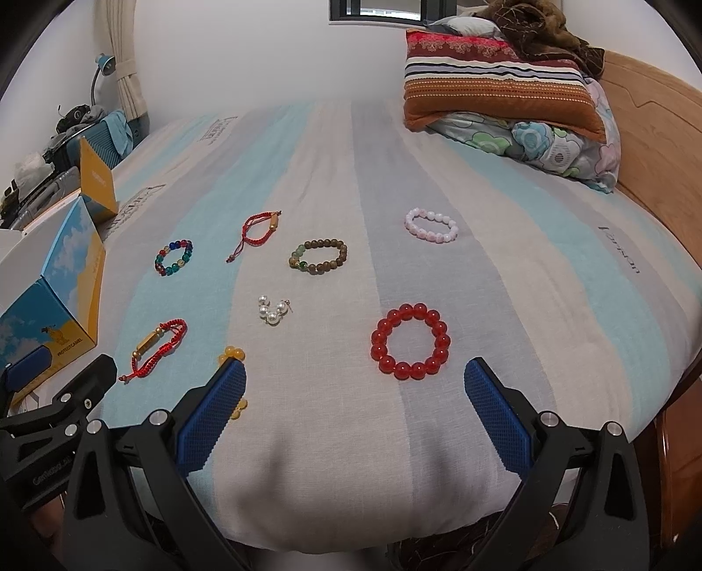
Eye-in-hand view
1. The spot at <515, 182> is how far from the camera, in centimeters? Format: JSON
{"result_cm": 52.0}
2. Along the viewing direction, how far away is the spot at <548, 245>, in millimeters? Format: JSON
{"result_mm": 336}
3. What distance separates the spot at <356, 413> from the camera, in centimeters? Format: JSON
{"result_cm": 18.5}
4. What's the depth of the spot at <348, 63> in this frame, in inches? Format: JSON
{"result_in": 34.3}
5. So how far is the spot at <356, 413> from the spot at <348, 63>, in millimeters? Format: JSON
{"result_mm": 1256}
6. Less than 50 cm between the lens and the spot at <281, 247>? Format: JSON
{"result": true}
